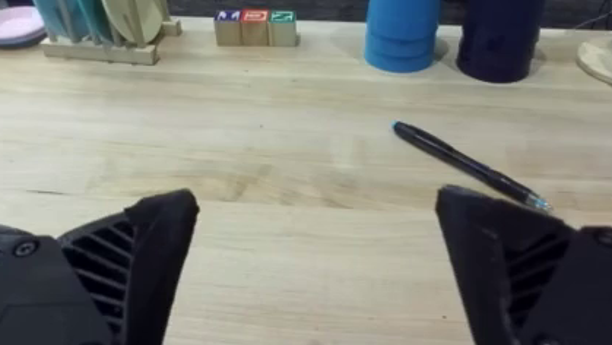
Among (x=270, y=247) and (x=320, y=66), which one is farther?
(x=320, y=66)

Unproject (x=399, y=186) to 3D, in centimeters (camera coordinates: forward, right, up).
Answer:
(41.8, 7.3, -1.1)

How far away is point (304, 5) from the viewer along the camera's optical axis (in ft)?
8.830

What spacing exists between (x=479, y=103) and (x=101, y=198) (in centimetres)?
34.5

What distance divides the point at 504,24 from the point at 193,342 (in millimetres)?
391

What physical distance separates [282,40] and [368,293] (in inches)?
13.32

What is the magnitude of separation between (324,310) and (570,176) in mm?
235

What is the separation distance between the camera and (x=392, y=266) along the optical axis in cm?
36.0

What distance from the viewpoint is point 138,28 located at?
1.805 feet

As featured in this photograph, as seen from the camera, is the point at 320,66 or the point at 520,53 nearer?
the point at 520,53

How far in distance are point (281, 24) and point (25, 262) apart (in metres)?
0.479

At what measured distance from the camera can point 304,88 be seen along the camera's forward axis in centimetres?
52.6

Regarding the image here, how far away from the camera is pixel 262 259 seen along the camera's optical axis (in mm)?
366

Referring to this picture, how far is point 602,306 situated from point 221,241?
11.44 inches

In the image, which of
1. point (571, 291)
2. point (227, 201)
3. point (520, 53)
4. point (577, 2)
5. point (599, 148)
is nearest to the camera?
point (571, 291)

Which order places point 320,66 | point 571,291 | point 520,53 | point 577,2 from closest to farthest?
point 571,291, point 520,53, point 320,66, point 577,2

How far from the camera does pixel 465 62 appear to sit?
542 mm

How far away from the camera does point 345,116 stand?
0.491 metres

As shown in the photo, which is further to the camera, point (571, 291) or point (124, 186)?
point (124, 186)

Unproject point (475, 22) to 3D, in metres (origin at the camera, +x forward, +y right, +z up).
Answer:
(0.516, 0.165, 0.146)

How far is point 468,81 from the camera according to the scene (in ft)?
1.752

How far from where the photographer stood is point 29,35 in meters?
0.592

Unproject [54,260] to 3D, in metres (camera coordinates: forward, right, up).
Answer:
(0.136, -0.063, -0.022)
